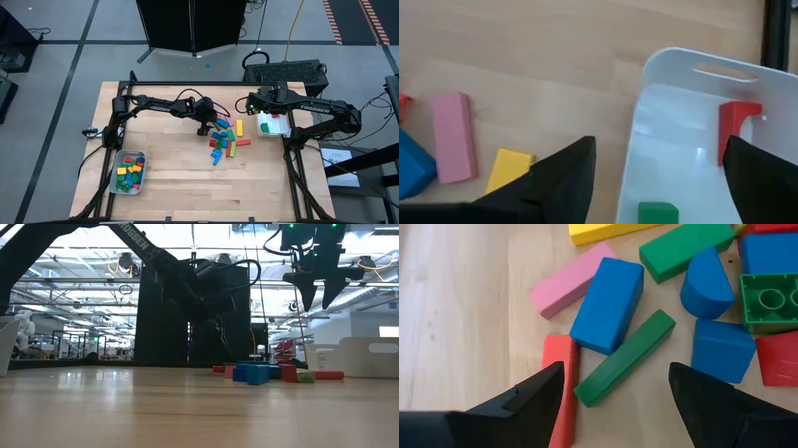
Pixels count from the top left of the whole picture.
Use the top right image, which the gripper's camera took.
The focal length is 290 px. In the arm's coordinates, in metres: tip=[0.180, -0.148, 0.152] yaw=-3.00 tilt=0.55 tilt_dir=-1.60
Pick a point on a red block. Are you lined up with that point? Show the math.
Red block: pixel (737, 126)
Going straight down, the gripper lands at: (629, 147)
Error right in the picture: about 0.097 m
Error up in the picture: about 0.019 m
Picture right, in the arm's axes = (cos(yaw), sin(yaw)) = (cos(-3.00), sin(-3.00)) = (-0.990, -0.141)
Picture up, in the arm's axes = (-sin(yaw), cos(yaw)) = (0.141, -0.990)
Move = error right * picture right + error up * picture up = 0.097 * (-0.990, -0.141) + 0.019 * (0.141, -0.990) = (-0.093, -0.032) m
Target = tip + move = (0.180, -0.148) + (-0.093, -0.032) = (0.087, -0.180) m
Distance to move = sqrt((-0.093)^2 + (-0.032)^2) = 0.098 m
Lined up (within 0.02 m)? 0.098 >= 0.02, so no
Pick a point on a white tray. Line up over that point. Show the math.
White tray: pixel (683, 148)
Going straight down, the gripper lands at: (629, 147)
Error right in the picture: about 0.053 m
Error up in the picture: about -0.002 m
Picture right, in the arm's axes = (cos(yaw), sin(yaw)) = (cos(-3.00), sin(-3.00)) = (-0.990, -0.141)
Picture up, in the arm's axes = (-sin(yaw), cos(yaw)) = (0.141, -0.990)
Move = error right * picture right + error up * picture up = 0.053 * (-0.990, -0.141) + (-0.002) * (0.141, -0.990) = (-0.053, -0.005) m
Target = tip + move = (0.180, -0.148) + (-0.053, -0.005) = (0.127, -0.153) m
Distance to move = sqrt((-0.053)^2 + (-0.005)^2) = 0.053 m
Already lined up (within 0.02 m)? 0.053 >= 0.02, so no
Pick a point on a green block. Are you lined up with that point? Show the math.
Green block: pixel (657, 223)
Going straight down, the gripper lands at: (629, 147)
Error right in the picture: about 0.022 m
Error up in the picture: about -0.062 m
Picture right, in the arm's axes = (cos(yaw), sin(yaw)) = (cos(-3.00), sin(-3.00)) = (-0.990, -0.141)
Picture up, in the arm's axes = (-sin(yaw), cos(yaw)) = (0.141, -0.990)
Move = error right * picture right + error up * picture up = 0.022 * (-0.990, -0.141) + (-0.062) * (0.141, -0.990) = (-0.031, 0.058) m
Target = tip + move = (0.180, -0.148) + (-0.031, 0.058) = (0.149, -0.090) m
Distance to move = sqrt((-0.031)^2 + 0.058^2) = 0.066 m
Lined up (within 0.02 m)? 0.066 >= 0.02, so no
